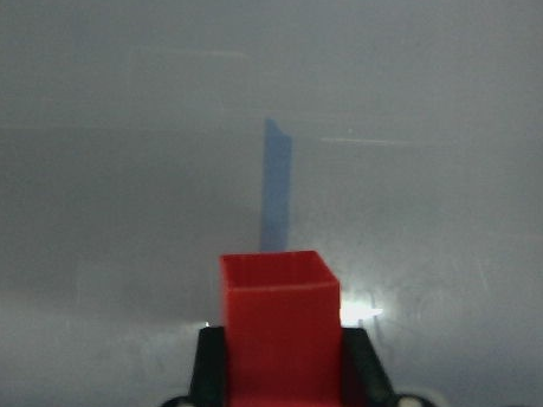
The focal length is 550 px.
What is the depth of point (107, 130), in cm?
18.7
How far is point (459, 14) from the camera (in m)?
0.21
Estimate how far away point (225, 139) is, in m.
0.19
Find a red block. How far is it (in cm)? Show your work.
Location: (283, 331)
Opposite edges: (227, 349), (340, 344)
Size in the image = √((340 − 227)² + (349 − 344)²) = 113 px
Real size ≈ 3.0 cm
Depth = focal length × real size / size in the image = 550 × 3.0 / 113 = 14.6 cm
